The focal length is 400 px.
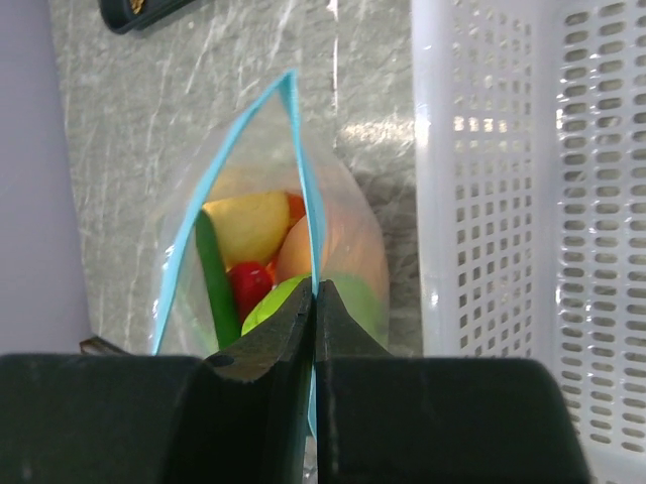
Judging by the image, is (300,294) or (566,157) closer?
(300,294)

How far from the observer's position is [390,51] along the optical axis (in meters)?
0.285

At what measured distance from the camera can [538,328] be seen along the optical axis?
9.61 inches

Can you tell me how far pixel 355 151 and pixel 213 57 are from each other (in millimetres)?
190

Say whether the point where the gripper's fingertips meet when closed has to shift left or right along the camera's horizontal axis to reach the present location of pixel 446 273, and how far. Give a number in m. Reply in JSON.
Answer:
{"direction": "right", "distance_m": 0.057}

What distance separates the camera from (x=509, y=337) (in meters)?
0.223

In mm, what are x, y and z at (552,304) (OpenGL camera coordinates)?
(137, -40, -243)

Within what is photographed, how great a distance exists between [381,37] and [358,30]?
2.1 cm

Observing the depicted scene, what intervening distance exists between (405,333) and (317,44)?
0.243 m

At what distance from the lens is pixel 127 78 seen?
48.1cm

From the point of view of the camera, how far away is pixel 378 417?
0.031 m

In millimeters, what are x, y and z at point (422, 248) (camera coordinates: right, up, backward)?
(42, -4, -182)

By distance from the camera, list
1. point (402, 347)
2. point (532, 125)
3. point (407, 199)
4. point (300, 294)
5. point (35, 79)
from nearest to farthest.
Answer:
point (300, 294) → point (532, 125) → point (407, 199) → point (402, 347) → point (35, 79)

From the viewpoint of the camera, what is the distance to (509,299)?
0.219 meters

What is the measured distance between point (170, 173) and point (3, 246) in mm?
335

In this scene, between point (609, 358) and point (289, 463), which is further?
point (609, 358)

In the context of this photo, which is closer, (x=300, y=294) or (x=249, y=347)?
(x=249, y=347)

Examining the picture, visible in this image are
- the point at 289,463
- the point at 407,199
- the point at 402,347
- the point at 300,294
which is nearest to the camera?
the point at 289,463

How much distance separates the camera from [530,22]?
20.3 centimetres

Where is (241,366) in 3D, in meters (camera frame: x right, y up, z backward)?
(-0.016, -0.023, -0.070)

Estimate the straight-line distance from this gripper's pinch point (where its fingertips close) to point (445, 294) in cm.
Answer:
6.5

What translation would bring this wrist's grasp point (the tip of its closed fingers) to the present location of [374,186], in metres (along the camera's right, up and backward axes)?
(0.040, 0.061, -0.161)

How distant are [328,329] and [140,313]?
1.798 feet

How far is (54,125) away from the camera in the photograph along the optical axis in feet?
2.015

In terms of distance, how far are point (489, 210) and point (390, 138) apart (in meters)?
0.122

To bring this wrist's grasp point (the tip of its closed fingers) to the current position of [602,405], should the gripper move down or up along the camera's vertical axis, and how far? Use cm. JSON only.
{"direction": "down", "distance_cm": 8.2}

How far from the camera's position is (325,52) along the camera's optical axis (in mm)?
316
